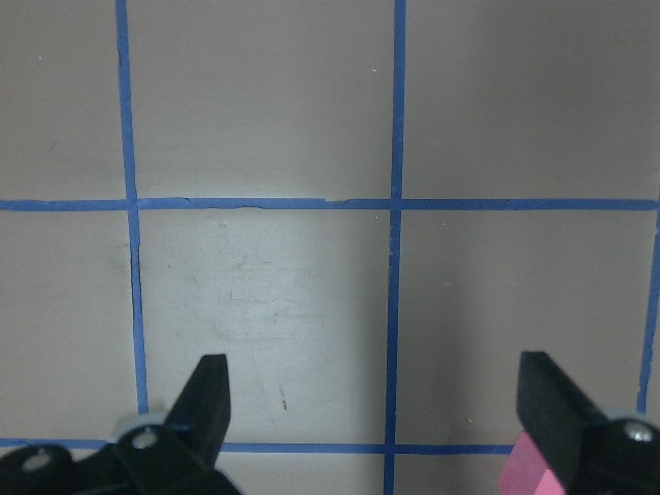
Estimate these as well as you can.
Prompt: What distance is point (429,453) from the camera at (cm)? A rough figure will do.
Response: 47

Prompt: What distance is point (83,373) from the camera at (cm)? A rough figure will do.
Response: 46

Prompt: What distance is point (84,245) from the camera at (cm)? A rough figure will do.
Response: 44

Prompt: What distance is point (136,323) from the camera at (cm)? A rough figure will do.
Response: 45

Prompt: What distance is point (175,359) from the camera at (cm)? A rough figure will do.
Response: 45

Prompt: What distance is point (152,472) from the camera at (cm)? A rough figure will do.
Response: 9

